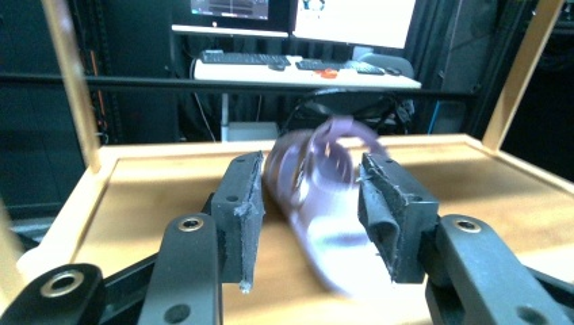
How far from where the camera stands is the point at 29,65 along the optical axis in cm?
105.6

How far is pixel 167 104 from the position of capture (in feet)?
4.967

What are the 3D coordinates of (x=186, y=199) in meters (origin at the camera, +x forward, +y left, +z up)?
(0.232, 0.080, -0.029)

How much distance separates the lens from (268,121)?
182.9 cm

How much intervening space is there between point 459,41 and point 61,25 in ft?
5.009

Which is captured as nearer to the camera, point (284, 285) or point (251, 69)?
point (284, 285)

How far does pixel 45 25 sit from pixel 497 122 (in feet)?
4.503

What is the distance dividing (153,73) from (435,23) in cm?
157.1

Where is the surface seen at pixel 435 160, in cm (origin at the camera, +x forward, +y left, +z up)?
(34.5, -17.5, 0.3)

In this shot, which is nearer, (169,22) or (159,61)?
(169,22)

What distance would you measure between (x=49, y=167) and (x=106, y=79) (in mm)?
644

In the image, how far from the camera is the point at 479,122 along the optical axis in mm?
1233

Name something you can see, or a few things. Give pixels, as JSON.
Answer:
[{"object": "sandal", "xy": [318, 203]}]

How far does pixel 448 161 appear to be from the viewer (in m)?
0.344

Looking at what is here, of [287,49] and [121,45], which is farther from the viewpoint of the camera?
[287,49]

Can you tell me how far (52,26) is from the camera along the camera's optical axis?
0.195m

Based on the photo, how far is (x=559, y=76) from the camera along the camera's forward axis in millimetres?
1169

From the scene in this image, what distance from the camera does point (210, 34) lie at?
1411 millimetres
